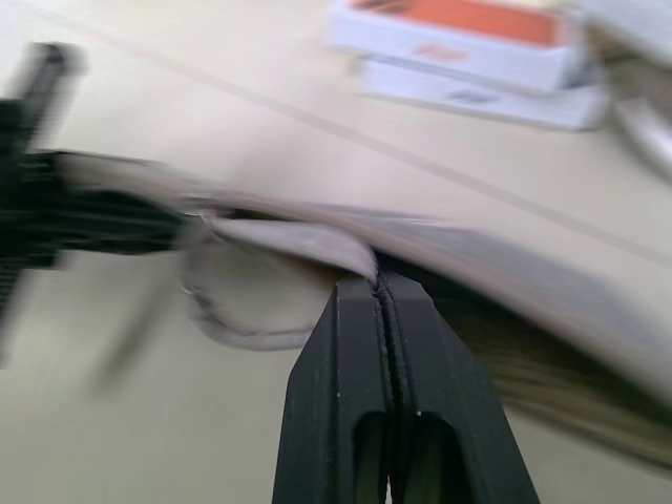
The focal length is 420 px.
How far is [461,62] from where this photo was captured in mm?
299

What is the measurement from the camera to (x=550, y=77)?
29.4 cm

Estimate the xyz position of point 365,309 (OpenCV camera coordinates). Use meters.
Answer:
(0.006, 0.010, 0.075)

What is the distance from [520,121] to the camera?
321mm

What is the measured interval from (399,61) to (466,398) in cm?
30.2

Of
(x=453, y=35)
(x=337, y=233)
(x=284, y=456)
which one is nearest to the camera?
(x=284, y=456)

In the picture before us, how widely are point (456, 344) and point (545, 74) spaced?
29.7 cm

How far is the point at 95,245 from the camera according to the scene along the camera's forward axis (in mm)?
150

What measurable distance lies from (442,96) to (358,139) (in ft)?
0.27

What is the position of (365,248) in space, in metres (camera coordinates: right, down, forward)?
(0.008, -0.001, 0.093)

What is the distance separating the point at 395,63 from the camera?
31.4 centimetres

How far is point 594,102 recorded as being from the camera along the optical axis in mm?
295

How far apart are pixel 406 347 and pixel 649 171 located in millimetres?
312

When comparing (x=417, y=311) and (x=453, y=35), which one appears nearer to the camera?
(x=417, y=311)

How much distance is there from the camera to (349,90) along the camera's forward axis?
13.04 inches

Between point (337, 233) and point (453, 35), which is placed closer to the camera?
point (337, 233)

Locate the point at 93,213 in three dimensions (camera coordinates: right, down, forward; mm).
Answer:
(-83, -14, 144)

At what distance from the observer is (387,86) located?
327 millimetres

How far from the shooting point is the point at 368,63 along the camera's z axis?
0.32 metres

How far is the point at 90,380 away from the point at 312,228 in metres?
0.13

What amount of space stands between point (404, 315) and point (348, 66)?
312mm

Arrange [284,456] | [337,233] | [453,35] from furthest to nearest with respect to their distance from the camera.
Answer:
[453,35]
[337,233]
[284,456]
